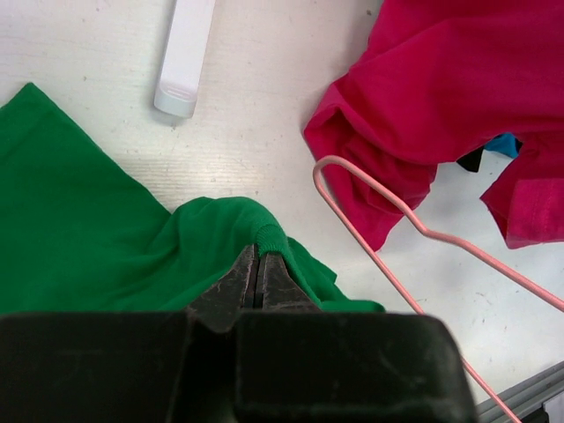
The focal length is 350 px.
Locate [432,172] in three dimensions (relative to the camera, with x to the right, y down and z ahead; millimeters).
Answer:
(155, -42, 340)

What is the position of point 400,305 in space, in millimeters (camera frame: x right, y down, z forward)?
(141, 102, 387)

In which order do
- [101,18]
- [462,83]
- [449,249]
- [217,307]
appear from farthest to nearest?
1. [449,249]
2. [462,83]
3. [101,18]
4. [217,307]

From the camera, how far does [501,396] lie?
471 mm

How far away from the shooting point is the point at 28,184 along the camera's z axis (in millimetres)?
230

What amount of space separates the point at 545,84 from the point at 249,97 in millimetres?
225

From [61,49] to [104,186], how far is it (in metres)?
0.10

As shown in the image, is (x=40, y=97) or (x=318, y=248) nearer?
(x=40, y=97)

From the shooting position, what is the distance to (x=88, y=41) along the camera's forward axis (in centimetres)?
25.2

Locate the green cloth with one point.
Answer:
(88,229)

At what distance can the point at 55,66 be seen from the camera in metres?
0.24

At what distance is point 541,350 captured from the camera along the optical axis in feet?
1.69

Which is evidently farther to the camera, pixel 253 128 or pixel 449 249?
pixel 449 249

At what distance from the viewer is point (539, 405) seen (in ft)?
1.67

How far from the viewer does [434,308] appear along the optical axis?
41.2 centimetres

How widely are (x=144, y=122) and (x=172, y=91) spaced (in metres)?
0.04

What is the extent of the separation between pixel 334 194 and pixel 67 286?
0.24m

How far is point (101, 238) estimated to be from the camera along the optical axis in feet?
0.81
